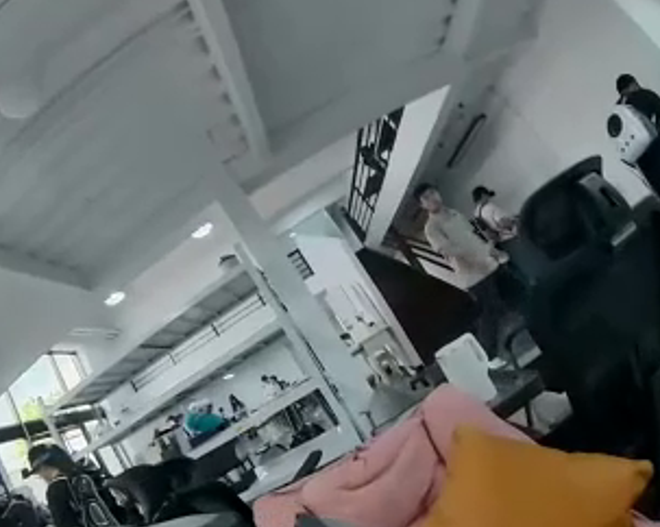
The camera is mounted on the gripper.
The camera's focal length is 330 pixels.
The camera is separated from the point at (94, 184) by 6.4 feet.
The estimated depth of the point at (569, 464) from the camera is 1.6 feet.
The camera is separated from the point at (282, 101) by 8.5 feet.
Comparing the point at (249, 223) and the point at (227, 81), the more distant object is the point at (249, 223).
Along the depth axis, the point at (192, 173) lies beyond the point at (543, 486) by 7.0 feet.
